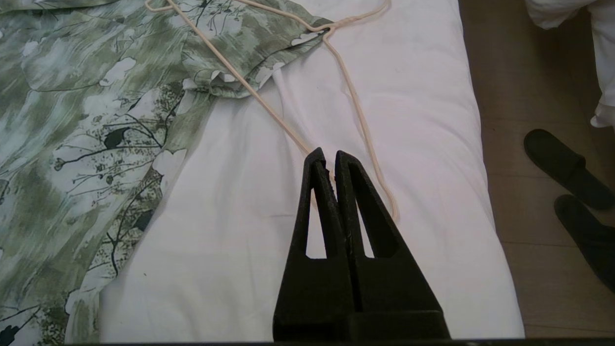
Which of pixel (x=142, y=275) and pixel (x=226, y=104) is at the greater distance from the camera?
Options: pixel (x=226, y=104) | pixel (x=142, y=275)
pixel (x=226, y=104)
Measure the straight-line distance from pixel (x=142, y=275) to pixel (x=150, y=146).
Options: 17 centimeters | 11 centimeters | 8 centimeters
11 centimeters
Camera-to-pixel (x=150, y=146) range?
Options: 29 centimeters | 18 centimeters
29 centimeters
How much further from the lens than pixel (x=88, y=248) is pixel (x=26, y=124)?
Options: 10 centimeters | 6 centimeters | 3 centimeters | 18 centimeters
6 centimeters
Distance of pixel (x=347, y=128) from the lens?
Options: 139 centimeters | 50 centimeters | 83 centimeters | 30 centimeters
30 centimeters
